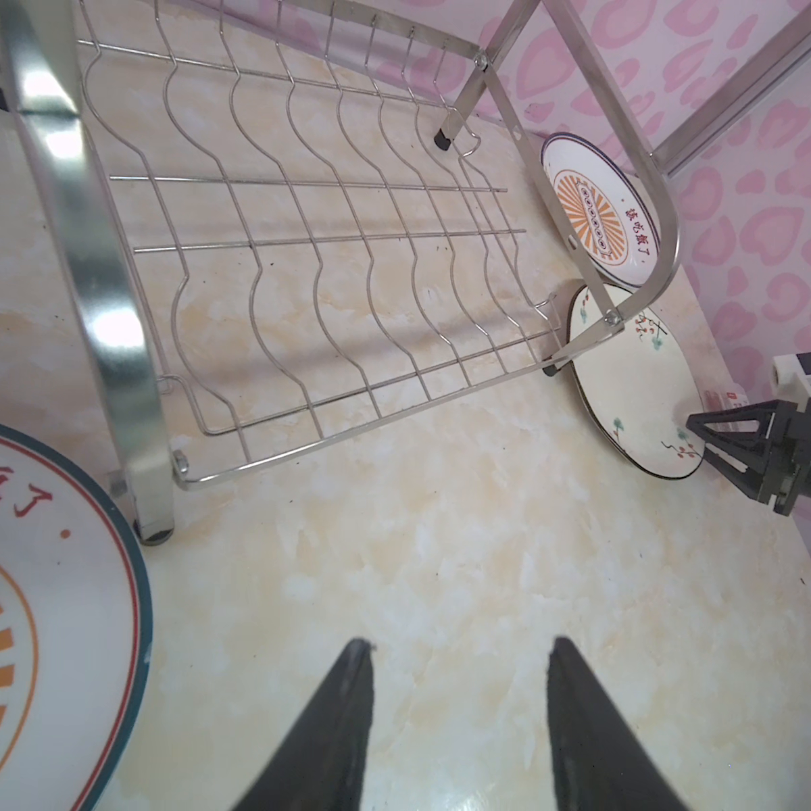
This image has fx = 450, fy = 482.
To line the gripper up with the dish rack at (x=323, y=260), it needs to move 8.9 cm to the left.
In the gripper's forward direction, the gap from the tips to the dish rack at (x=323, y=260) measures 26.2 cm.
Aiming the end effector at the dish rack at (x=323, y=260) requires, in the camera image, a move up.
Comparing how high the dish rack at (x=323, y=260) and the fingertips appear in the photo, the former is higher.
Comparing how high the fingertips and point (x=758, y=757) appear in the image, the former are higher.
